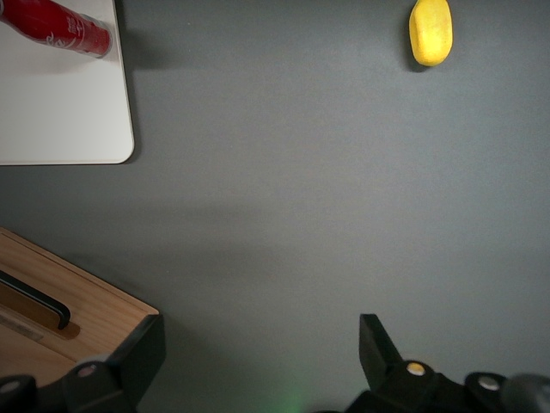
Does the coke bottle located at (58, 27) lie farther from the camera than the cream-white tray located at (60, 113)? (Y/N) N
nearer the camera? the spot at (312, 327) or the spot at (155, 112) the spot at (155, 112)
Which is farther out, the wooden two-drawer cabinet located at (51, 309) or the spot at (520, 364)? the spot at (520, 364)
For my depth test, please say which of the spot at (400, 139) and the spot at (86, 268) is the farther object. the spot at (86, 268)
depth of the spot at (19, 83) 20.3 inches
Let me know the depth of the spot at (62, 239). 23.1 inches
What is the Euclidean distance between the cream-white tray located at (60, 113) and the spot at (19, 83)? 3.0 inches
